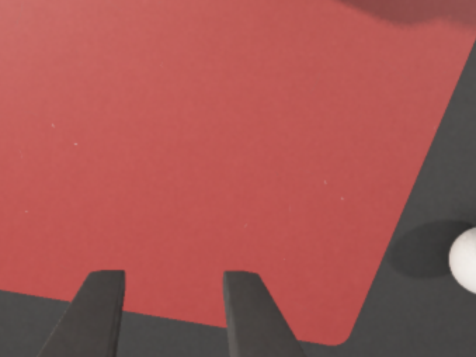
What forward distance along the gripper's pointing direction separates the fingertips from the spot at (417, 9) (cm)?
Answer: 22.5 centimetres.
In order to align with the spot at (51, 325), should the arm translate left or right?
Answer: Left.
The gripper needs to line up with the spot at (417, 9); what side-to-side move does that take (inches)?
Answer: 4.8 inches to the right.
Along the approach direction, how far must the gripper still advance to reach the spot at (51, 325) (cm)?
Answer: 22.0 centimetres.
